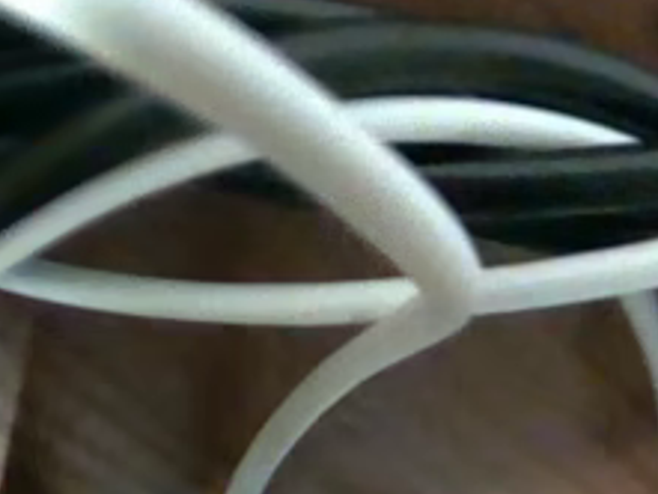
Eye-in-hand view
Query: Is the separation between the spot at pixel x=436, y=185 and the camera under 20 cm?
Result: Yep
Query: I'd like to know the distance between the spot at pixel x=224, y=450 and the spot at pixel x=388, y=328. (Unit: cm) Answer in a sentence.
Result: That's roughly 2.2 cm.
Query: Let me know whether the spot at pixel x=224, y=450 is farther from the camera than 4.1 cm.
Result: Yep
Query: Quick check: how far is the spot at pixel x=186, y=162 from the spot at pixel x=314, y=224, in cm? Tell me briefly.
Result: About 1.8 cm apart.
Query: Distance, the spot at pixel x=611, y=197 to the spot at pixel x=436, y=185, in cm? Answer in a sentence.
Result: That's roughly 1.2 cm.
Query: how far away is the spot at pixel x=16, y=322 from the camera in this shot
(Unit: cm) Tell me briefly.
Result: 7.9 cm from the camera.
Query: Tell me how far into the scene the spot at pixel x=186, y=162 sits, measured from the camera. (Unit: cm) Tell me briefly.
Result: Approximately 6.6 cm.
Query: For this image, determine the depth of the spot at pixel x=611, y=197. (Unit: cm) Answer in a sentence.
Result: It's roughly 7.3 cm from the lens.
